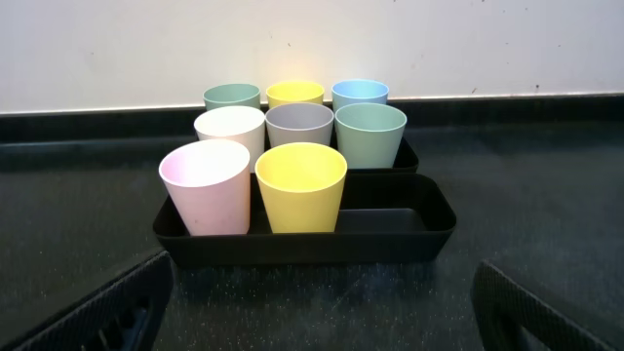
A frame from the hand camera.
From the grey cup at <299, 121> to the black tray at <408, 201> it is 151 mm.
The width across the green cup at <369, 122> works out to 66 mm.
Edge to edge, the pink cup at <205, 167> spans 66 mm.
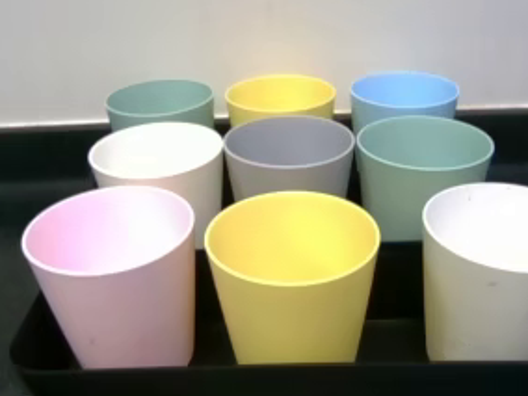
From the green cup at <424, 153> to the pink cup at <106, 242> it is 190 mm.
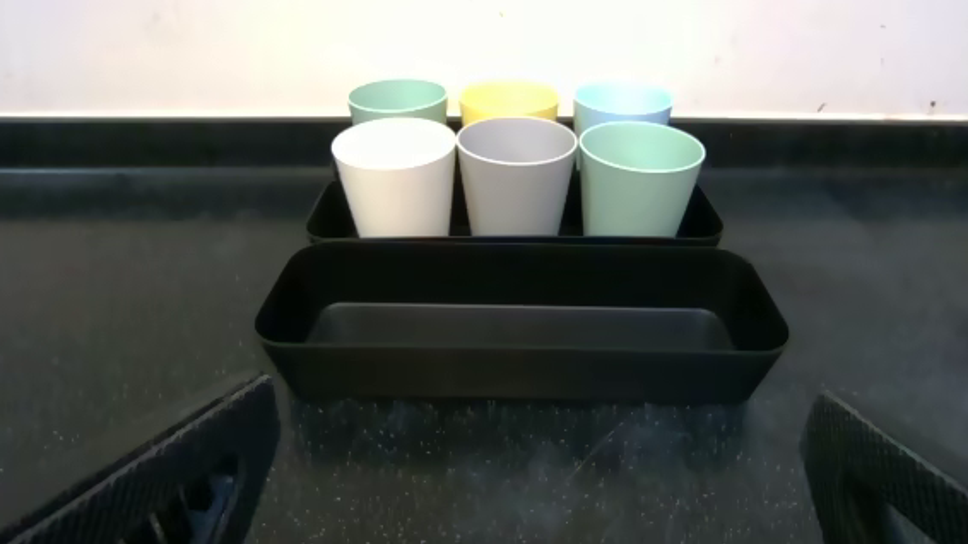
From the grey cup at <517, 149> to the tray at <399, 319> it is 134 mm.
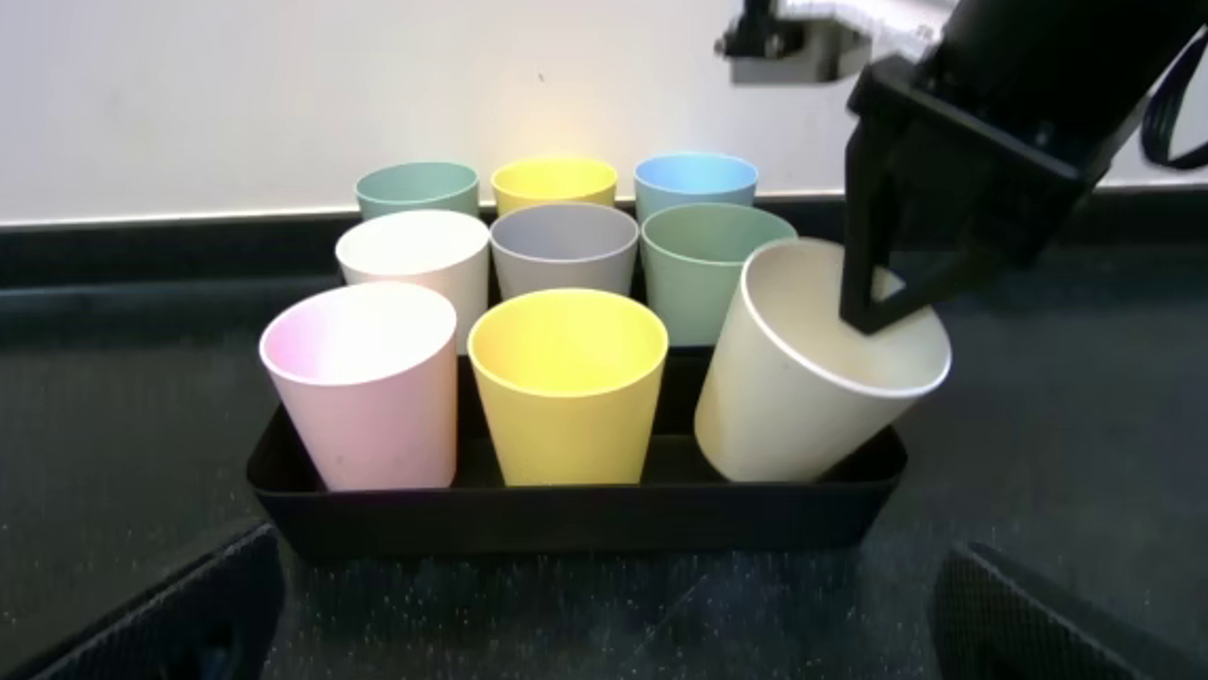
From the pink cup at <357, 343> to the grey cup at <588, 237> it is 137 mm.
